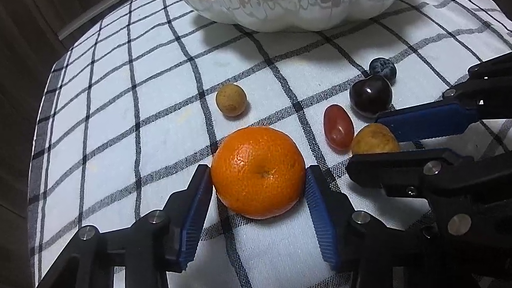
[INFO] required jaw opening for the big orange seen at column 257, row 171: 4 centimeters.
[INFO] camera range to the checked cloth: 19 centimeters.
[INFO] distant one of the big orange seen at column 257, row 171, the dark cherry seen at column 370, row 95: The dark cherry.
